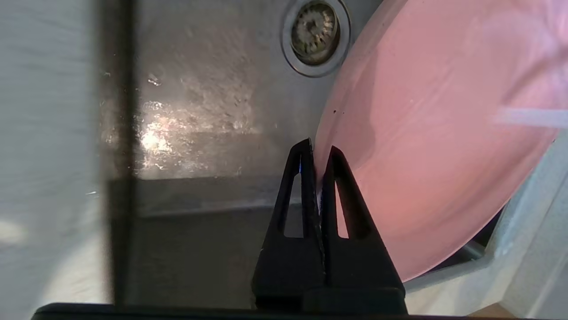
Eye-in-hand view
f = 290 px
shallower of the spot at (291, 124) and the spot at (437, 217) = spot at (437, 217)
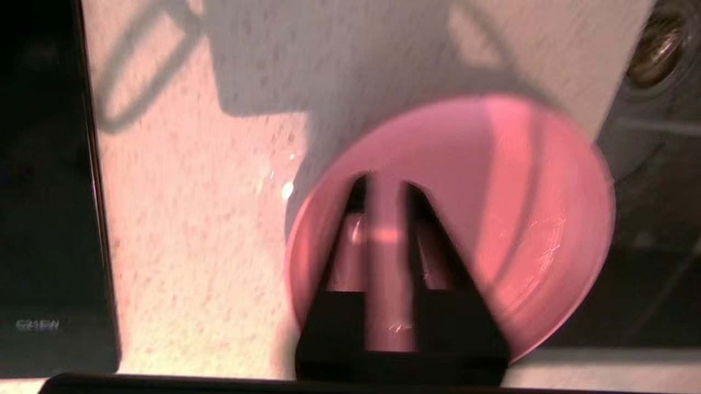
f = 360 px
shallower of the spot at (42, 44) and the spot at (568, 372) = spot at (42, 44)
